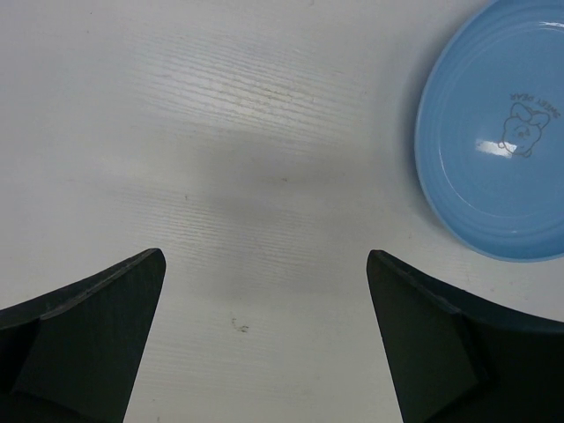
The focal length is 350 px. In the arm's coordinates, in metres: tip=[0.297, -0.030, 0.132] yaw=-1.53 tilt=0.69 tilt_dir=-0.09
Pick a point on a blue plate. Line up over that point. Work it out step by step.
Blue plate: pixel (490, 131)
Where the gripper would land: (255, 208)
Error right in the image ≈ 0.180 m
Error up in the image ≈ 0.059 m
Image right, in the arm's axes = (cos(yaw), sin(yaw)) = (cos(-1.53), sin(-1.53)) = (0.041, -0.999)
Image up, in the arm's axes = (-sin(yaw), cos(yaw)) = (0.999, 0.041)
Move = error right × image right + error up × image up = 0.180 × (0.041, -0.999) + 0.059 × (0.999, 0.041) = (0.066, -0.177) m
Goal = tip + move = (0.297, -0.030) + (0.066, -0.177) = (0.363, -0.207) m
Length of the move = √(0.066² + (-0.177)²) = 0.189 m
Lined up already (within 0.02 m)? 0.189 ≥ 0.02, so no
